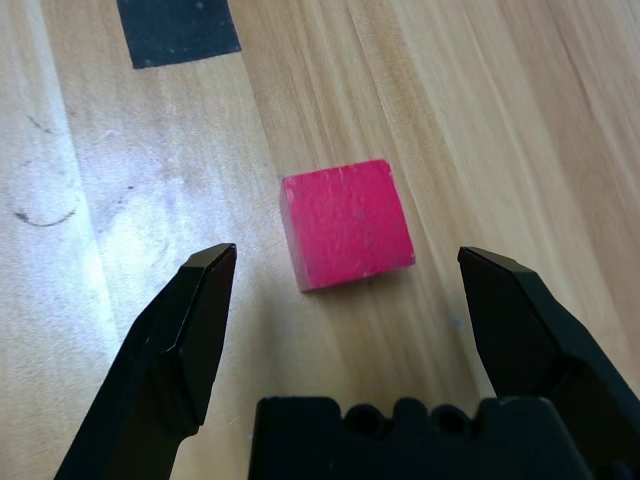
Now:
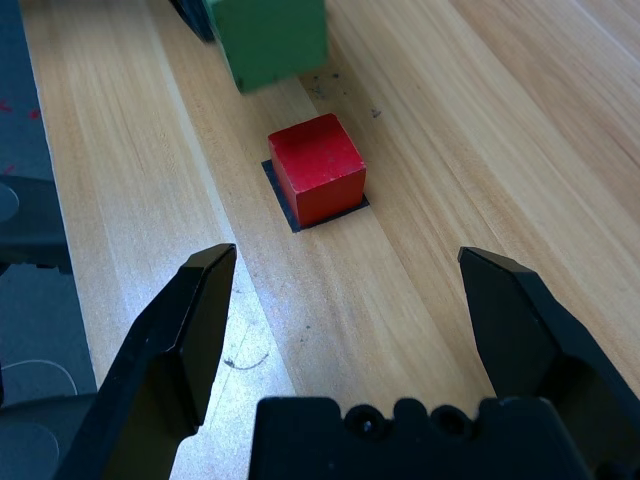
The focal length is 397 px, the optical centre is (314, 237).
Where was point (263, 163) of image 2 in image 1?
out of view
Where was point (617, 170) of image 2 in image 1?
[549, 66]
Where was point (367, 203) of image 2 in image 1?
[239, 49]
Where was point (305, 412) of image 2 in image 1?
on the gripper
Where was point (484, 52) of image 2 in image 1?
out of view
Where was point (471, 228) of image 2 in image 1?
[359, 102]
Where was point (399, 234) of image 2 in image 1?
[270, 94]
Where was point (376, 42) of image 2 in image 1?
out of view
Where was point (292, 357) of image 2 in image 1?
[103, 220]
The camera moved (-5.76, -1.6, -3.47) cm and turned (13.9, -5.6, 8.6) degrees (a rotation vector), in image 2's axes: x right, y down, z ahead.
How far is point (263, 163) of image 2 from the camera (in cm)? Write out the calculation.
Match in image 1: out of view, so can't triangulate
Depth by eye: about 25.1 cm
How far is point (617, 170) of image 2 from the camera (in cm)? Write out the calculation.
Match in image 1: (549, 66)
Lens distortion: small
Without the rotation = (549, 66) rotated by (-13.9, 5.6, -8.6) degrees = (561, 130)
Disparity in x = 561 - 617 = -56 px
Pixels from centre = 561 - 314 = 247 px
Depth = (focal length * move right - pixels from centre * move ahead) / disparity = (397 * (-5.76) - 247 * (-3.47)) / (-56) = (-2286.72 - (-857.09)) / (-56) = -1429.63 / (-56) = 25.5 cm
